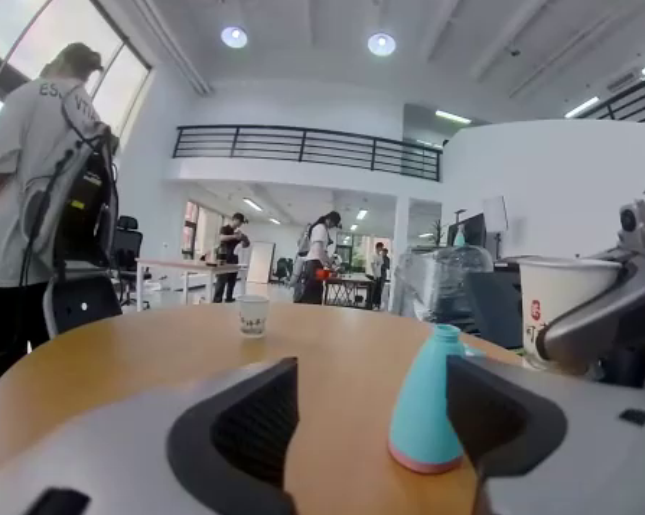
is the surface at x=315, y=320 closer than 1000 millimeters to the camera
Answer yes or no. yes
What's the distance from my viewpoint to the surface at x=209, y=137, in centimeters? 417.4 centimeters
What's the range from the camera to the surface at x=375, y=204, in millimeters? 4489 millimeters
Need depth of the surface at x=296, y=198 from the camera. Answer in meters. 4.962 meters
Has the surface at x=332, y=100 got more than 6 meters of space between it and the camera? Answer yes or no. no
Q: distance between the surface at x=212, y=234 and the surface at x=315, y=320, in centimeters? 634.7 centimeters
